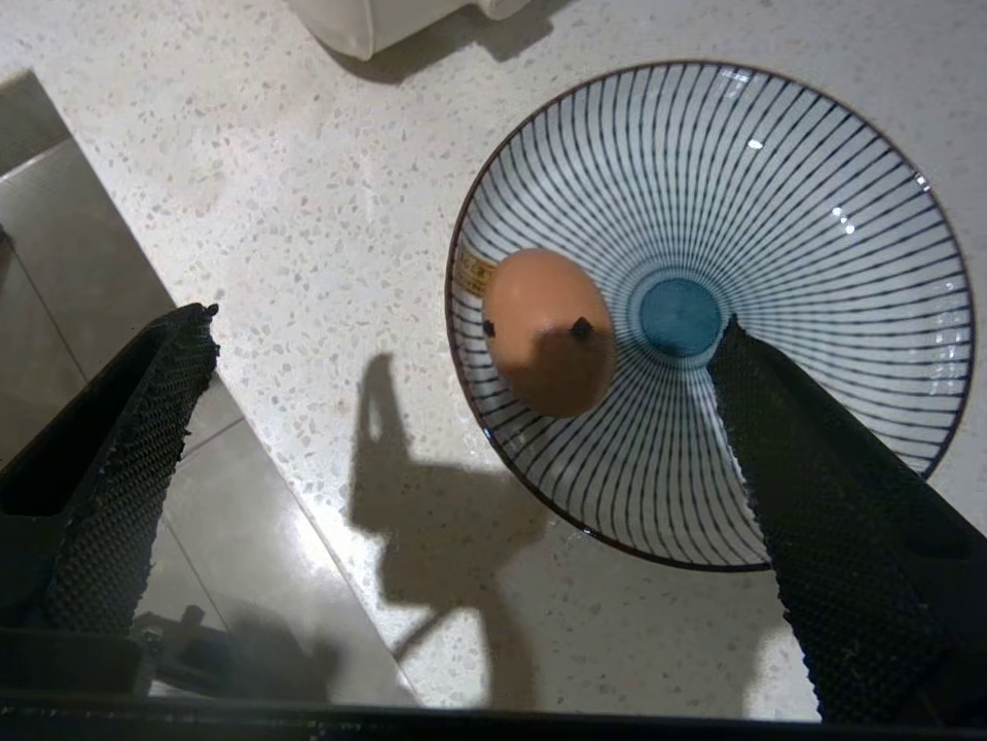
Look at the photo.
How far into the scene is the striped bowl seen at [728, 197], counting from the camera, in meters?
0.25 m.
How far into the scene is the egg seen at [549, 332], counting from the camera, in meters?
0.21 m.
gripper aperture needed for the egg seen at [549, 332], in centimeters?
4 cm.
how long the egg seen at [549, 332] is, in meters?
0.06 m.
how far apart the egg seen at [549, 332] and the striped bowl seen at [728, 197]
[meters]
0.10 m.
